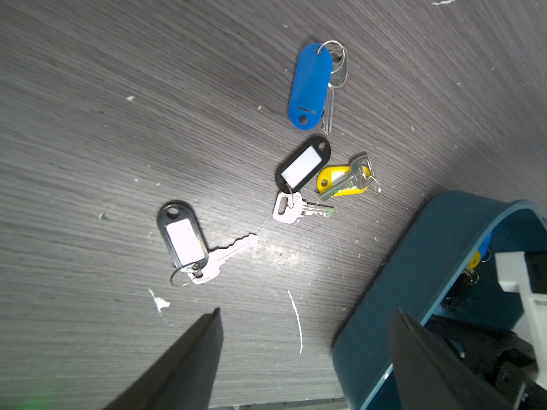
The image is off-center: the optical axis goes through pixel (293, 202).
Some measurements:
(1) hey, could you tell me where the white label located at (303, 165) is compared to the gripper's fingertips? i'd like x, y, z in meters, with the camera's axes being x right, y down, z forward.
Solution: (0.002, -0.073, 0.072)
